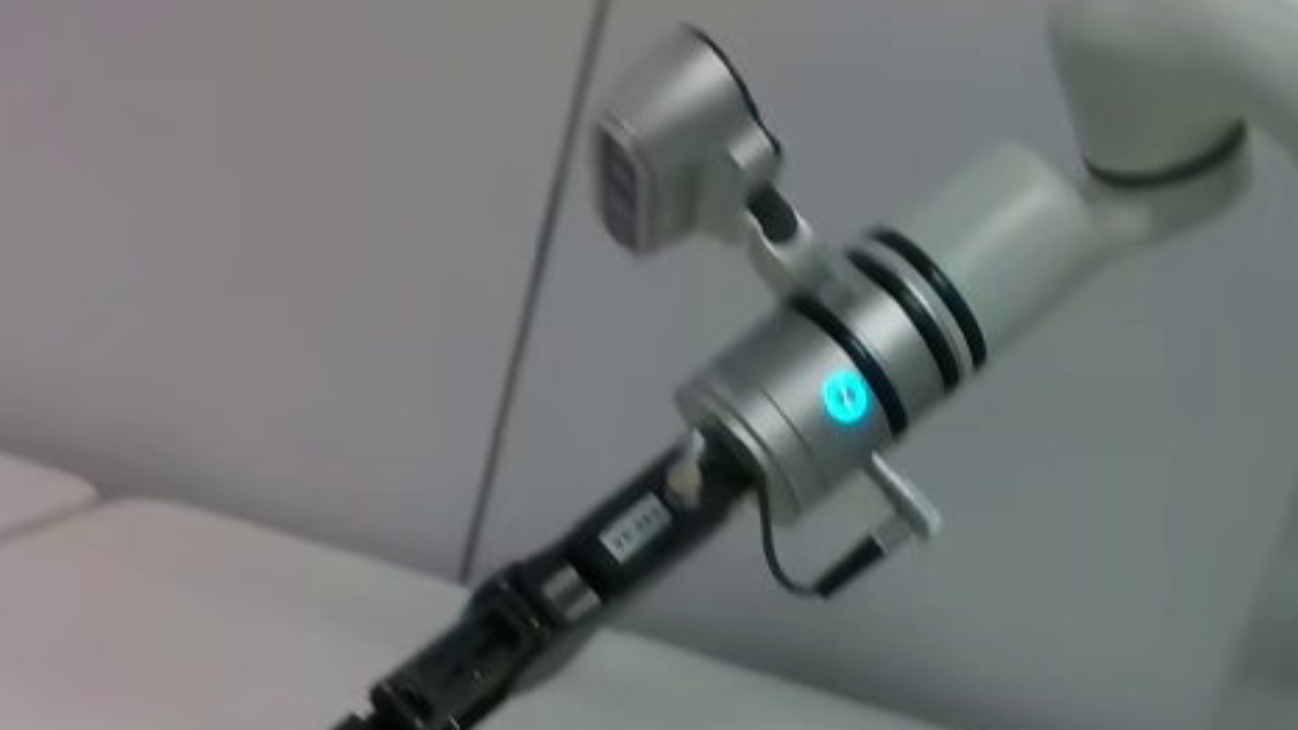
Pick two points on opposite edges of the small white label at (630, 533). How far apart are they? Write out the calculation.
Real size ≈ 2.2 cm
Opposite edges: (611, 551), (663, 505)
Size in pixels = √((663 − 611)² + (551 − 505)²) = 69 px
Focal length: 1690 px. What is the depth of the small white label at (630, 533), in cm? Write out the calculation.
Depth = focal length × real size / size in pixels = 1690 × 2.2 / 69 = 53.9 cm
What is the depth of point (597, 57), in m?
0.786
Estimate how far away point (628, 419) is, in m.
0.826
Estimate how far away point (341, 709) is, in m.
0.650
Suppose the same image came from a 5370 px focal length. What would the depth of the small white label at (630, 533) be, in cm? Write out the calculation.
Depth = focal length × real size / size in pixels = 5370 × 2.2 / 69 = 171.2 cm
